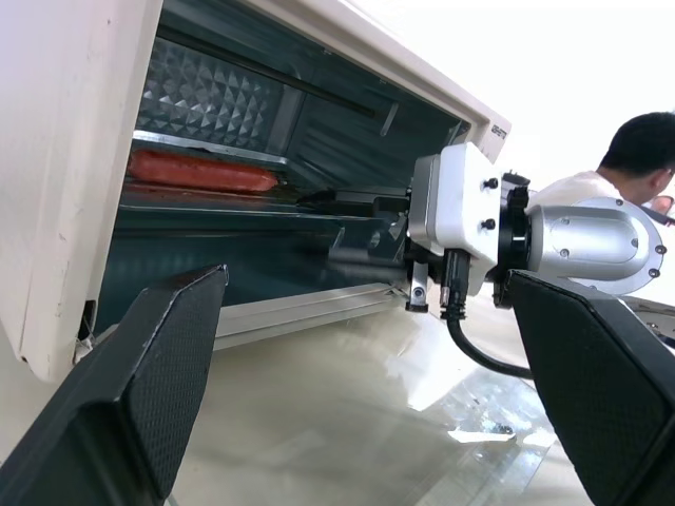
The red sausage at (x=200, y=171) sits 318 mm from the camera.
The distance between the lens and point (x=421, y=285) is 265 mm.
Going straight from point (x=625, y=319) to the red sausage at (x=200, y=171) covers 302 mm.
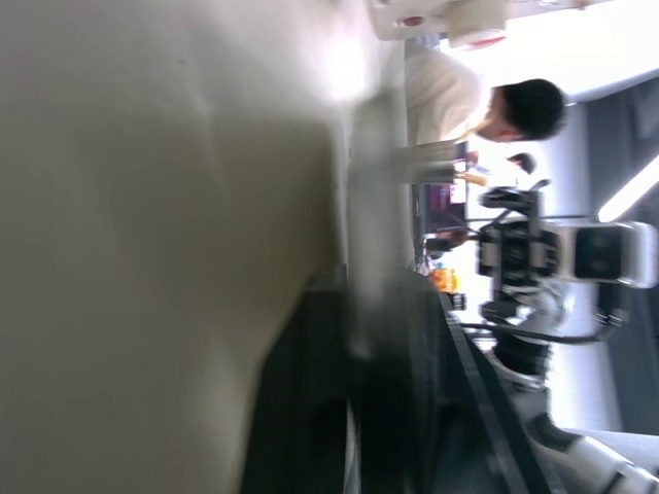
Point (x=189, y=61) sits 86 mm from the camera.
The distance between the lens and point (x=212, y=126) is 92 mm.
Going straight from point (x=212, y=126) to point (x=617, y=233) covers 293 mm.
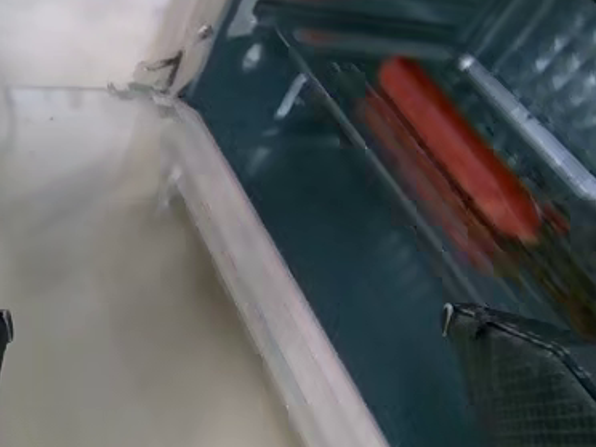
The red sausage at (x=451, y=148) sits 302 mm from the camera.
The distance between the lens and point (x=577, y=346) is 81 mm.
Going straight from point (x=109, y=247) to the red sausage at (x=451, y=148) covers 161 mm.
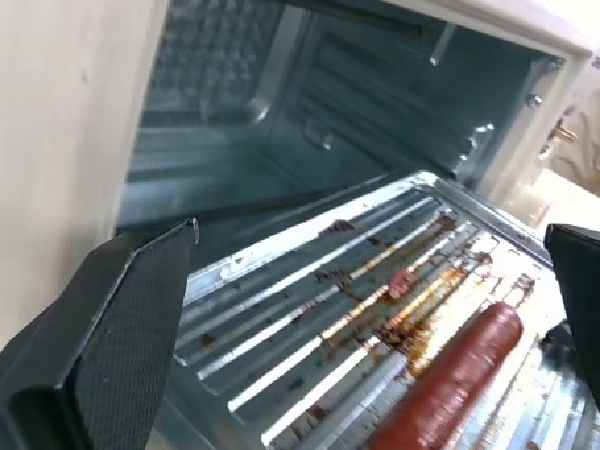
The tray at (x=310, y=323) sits 227 mm from the camera.
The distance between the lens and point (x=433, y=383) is 175 mm.
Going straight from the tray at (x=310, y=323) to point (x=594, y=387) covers 151 mm.
